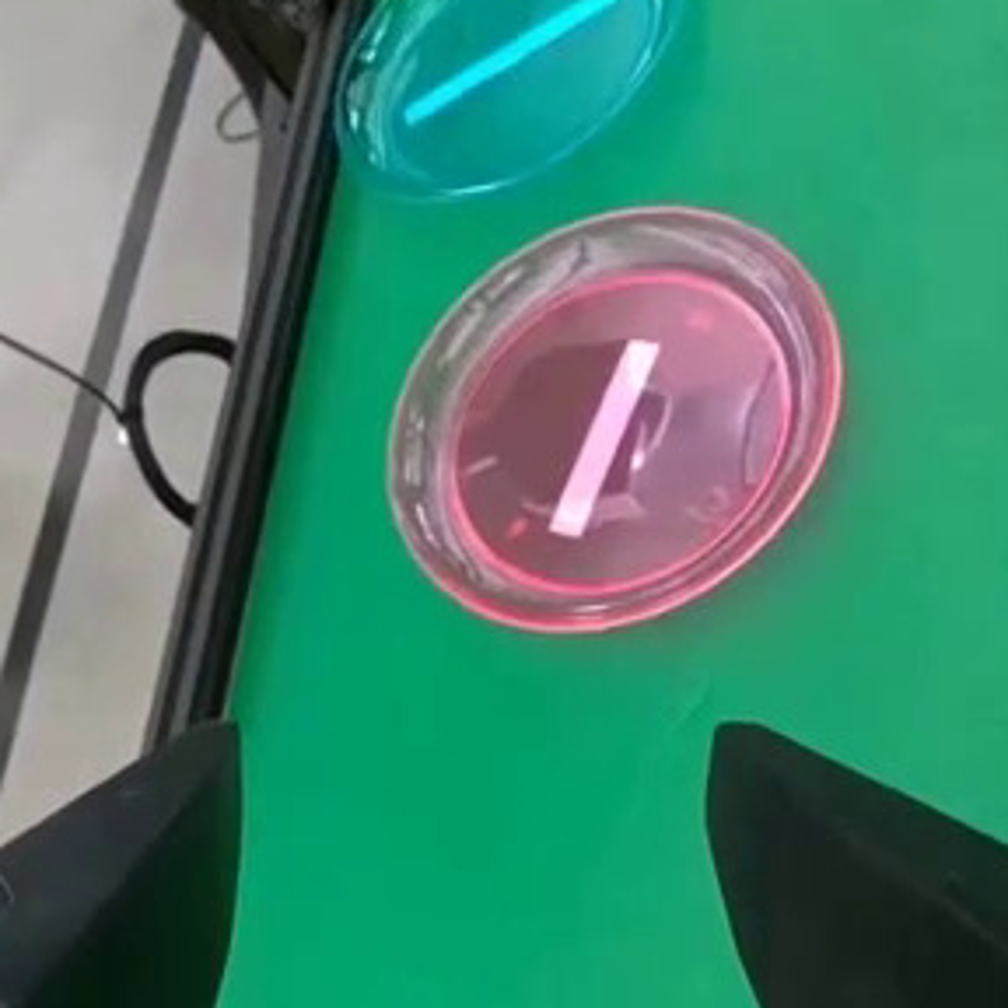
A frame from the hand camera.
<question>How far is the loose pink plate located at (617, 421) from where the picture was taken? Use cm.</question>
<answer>38.4 cm</answer>
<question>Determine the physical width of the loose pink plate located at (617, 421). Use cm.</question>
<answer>15.3 cm</answer>
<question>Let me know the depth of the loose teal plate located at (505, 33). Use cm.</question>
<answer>48.5 cm</answer>
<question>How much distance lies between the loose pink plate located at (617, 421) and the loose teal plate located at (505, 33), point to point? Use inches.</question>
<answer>8.3 in</answer>
